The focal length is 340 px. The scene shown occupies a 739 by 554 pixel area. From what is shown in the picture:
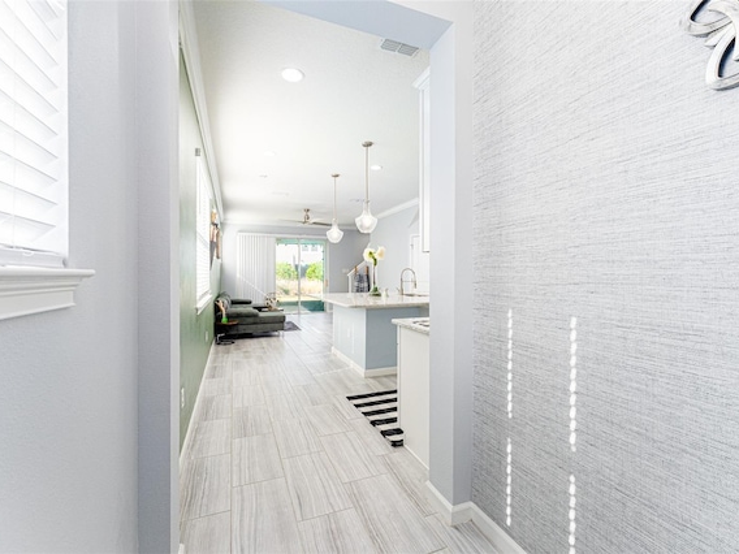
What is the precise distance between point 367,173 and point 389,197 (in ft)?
5.94

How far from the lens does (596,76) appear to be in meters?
1.11

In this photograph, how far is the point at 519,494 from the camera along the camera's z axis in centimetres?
142

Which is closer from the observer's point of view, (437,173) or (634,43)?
(634,43)

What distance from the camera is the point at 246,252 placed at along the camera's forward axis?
962 cm

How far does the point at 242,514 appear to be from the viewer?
5.60 ft

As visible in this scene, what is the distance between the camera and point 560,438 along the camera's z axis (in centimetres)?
124

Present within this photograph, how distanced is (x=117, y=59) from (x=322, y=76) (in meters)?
1.93

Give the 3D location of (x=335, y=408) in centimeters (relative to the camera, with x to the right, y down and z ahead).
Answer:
(-31, 117, 301)

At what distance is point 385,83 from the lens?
2806 millimetres

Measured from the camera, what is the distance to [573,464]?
1193 millimetres

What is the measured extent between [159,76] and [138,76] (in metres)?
0.07

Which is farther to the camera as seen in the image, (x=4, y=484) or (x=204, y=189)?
(x=204, y=189)

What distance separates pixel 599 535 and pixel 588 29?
167cm

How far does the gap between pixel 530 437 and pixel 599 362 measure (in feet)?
1.51

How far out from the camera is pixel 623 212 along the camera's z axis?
1.04m

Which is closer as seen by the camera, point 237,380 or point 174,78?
point 174,78

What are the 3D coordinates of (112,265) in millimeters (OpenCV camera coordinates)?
(-778, -34, 1023)

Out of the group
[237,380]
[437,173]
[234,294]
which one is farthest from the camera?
[234,294]

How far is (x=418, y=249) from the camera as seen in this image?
739 centimetres

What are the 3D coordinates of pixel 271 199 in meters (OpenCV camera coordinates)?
(-2.04, -1.61, 7.01)

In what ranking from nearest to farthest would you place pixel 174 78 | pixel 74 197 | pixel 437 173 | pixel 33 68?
pixel 33 68
pixel 74 197
pixel 174 78
pixel 437 173

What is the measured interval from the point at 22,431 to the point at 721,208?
1.56m
